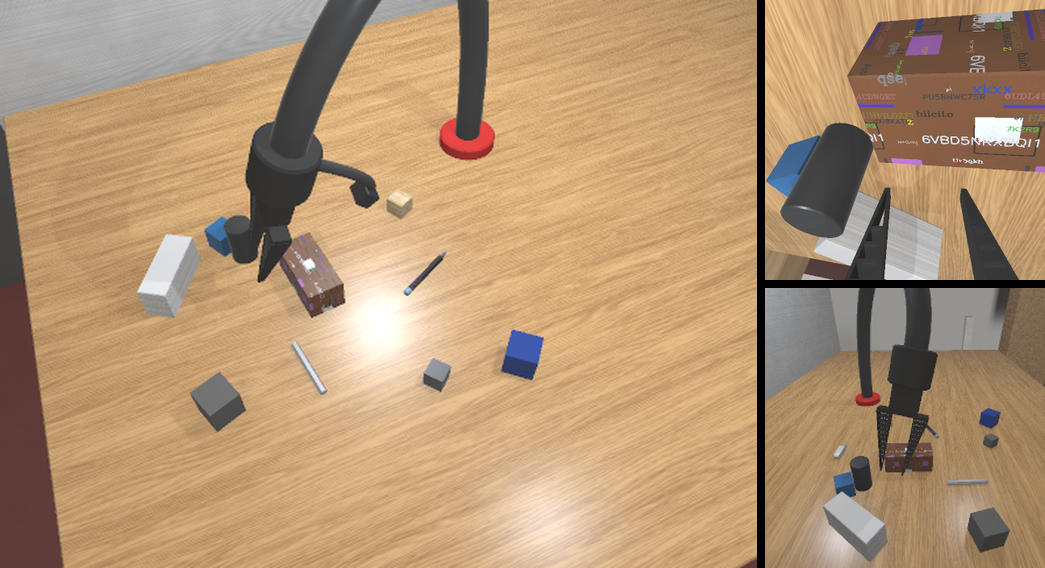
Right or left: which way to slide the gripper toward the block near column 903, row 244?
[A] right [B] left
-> B
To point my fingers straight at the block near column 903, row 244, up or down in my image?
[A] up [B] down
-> B
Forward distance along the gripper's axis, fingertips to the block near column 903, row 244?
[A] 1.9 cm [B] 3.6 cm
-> B
